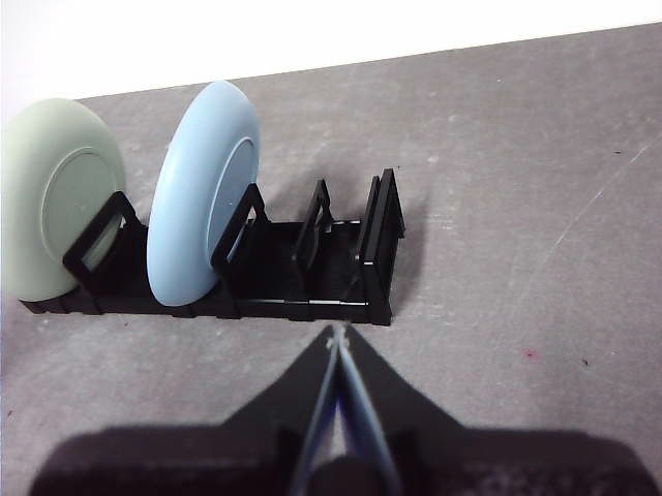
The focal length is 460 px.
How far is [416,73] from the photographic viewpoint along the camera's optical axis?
2.256ft

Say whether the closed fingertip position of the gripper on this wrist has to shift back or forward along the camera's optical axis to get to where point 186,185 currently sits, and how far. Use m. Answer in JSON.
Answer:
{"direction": "forward", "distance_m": 0.187}

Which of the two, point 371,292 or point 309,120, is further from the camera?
point 309,120

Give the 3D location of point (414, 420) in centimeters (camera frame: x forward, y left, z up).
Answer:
(8.1, -1.3, -3.0)

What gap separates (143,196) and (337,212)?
28.9cm

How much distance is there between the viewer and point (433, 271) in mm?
425

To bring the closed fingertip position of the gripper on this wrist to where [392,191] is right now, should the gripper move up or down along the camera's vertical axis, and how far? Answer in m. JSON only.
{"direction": "up", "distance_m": 0.076}

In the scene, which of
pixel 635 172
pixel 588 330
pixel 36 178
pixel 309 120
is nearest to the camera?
pixel 588 330

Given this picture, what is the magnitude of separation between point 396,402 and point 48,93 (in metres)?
1.112

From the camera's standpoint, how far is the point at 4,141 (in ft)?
1.209

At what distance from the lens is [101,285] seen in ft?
1.592

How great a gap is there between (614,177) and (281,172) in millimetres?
369

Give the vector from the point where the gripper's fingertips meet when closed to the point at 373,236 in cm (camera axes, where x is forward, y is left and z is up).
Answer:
(23.0, -2.7, 3.4)

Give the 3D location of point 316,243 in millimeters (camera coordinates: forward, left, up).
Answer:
(448, 23, 3)

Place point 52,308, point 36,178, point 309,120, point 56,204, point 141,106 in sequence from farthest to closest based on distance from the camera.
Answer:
1. point 141,106
2. point 309,120
3. point 52,308
4. point 56,204
5. point 36,178

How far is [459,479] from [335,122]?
627mm

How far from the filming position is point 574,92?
56.1 cm

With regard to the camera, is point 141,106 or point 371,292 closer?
point 371,292

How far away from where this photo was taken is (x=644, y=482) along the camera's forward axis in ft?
0.177

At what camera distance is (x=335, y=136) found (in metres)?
0.622

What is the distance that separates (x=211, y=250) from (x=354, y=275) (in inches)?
4.97

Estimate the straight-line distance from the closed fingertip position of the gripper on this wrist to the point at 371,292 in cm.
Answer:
23.7

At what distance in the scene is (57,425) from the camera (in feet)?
1.318

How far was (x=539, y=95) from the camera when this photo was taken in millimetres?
573

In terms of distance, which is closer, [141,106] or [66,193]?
[66,193]

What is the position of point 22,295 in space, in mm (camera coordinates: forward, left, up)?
(432, 292, -45)

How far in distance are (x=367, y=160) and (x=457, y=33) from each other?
29.1cm
